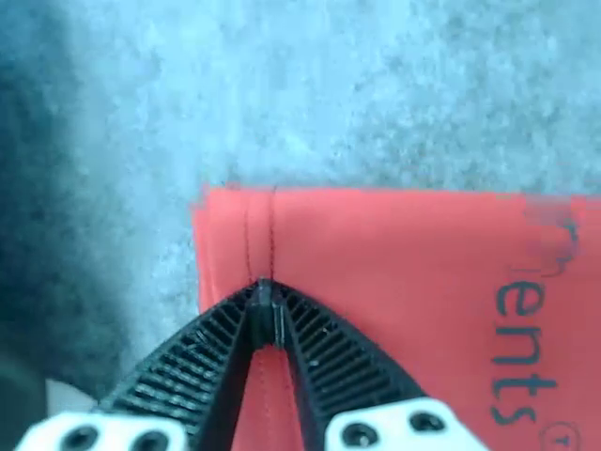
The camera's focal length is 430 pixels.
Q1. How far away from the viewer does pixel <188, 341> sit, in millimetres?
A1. The depth is 97 millimetres.

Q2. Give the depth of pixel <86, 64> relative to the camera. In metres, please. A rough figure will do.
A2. Around 0.11 metres.

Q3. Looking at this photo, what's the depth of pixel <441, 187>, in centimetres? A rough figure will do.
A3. Close to 11 centimetres.

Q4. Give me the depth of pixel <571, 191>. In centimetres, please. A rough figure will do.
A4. It's about 11 centimetres away.

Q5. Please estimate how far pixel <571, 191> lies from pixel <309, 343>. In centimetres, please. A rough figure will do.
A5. About 8 centimetres.

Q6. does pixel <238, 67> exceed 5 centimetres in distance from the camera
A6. Yes.

